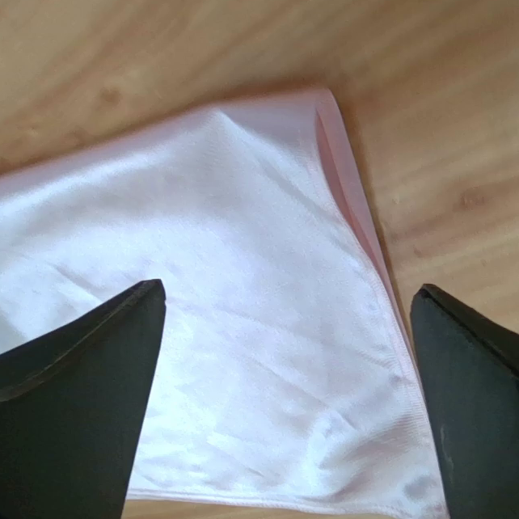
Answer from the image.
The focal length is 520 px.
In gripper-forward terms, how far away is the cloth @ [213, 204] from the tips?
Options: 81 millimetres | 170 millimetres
81 millimetres
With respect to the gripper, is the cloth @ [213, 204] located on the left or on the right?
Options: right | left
left
